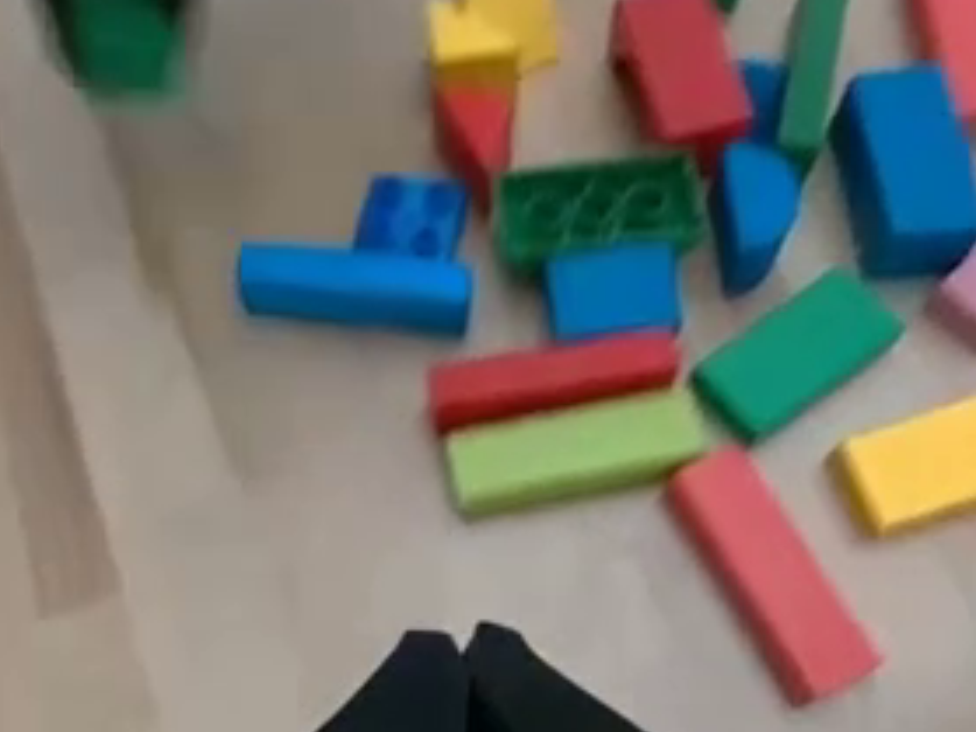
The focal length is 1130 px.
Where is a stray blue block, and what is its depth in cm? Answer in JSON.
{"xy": [320, 285], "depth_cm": 36.0}
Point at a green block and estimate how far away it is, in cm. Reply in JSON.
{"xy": [816, 341], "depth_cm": 34.7}
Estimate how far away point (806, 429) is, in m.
0.350
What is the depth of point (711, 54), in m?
0.368
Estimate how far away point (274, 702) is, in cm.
33.8
